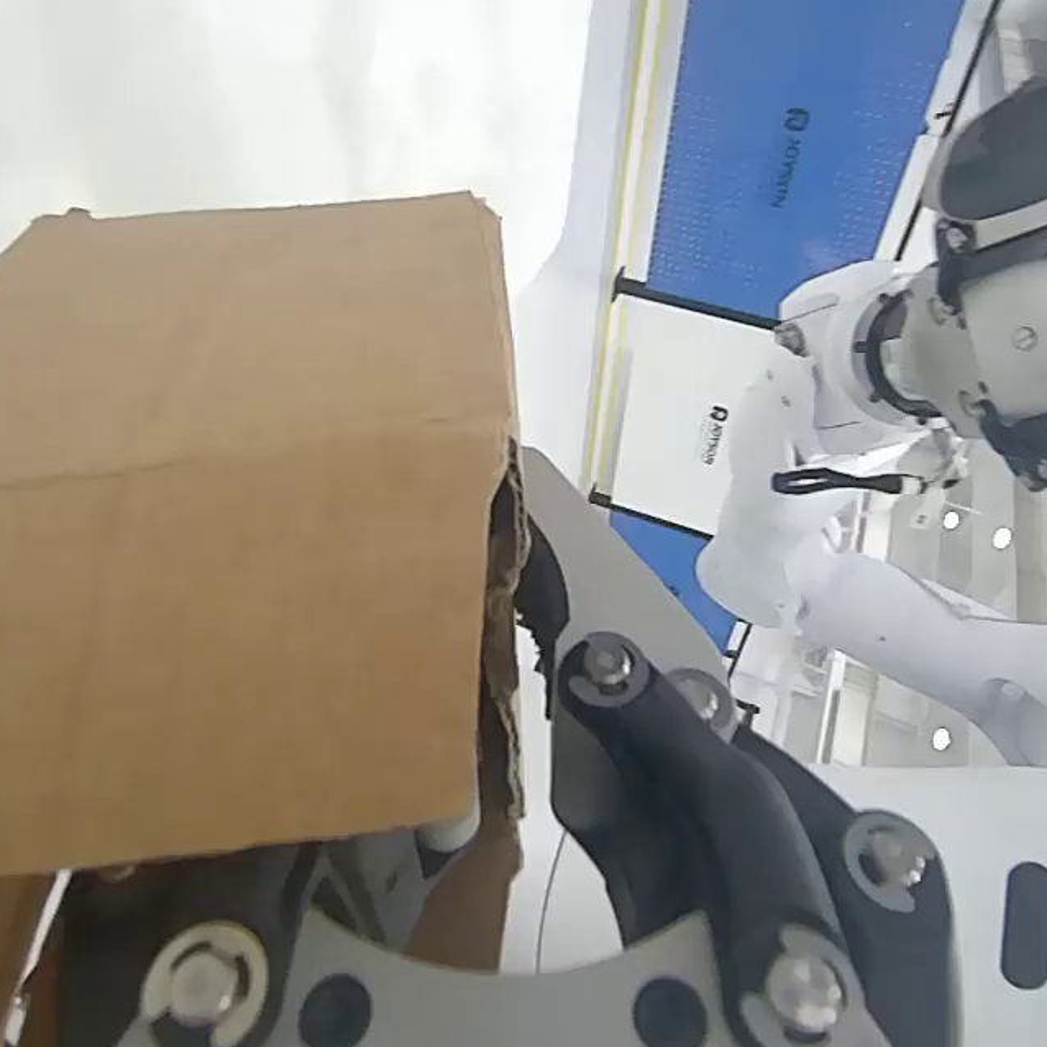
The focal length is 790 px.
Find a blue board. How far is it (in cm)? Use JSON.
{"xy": [809, 53], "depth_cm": 277.0}
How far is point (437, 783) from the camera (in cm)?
6.4
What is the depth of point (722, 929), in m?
0.060
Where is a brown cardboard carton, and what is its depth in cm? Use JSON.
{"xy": [138, 571], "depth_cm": 7.4}
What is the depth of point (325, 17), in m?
0.333
